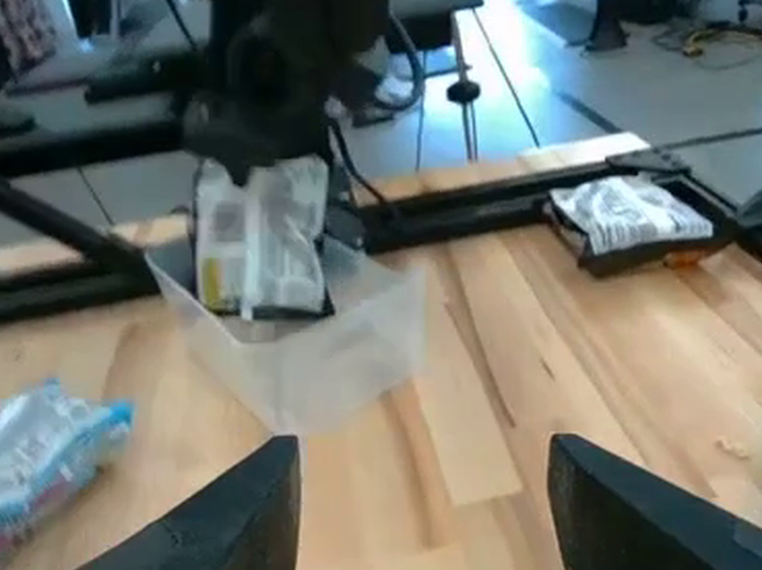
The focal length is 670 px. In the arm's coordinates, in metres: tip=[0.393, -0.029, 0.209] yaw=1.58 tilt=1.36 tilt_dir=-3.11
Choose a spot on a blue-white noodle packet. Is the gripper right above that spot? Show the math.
Blue-white noodle packet: at (27, 457)
Going straight down, the gripper lands: below the picture
Gap right in the picture ~ -0.240 m
Gap up in the picture ~ 0.218 m
Picture right, in the arm's axes = (cos(yaw), sin(yaw)) = (cos(1.58), sin(1.58)) = (-0.009, 1.000)
Picture up, in the arm's axes = (-sin(yaw), cos(yaw)) = (-1.000, -0.009)
Move = gap right * picture right + gap up * picture up = -0.240 * (-0.009, 1.000) + 0.218 * (-1.000, -0.009) = (-0.216, -0.242) m
Goal = tip + move = (0.393, -0.029) + (-0.216, -0.242) = (0.177, -0.271) m
Distance to move = sqrt((-0.216)**2 + (-0.242)**2) = 0.324 m
Lined up (within 0.02 m)? 0.324 >= 0.02, so no
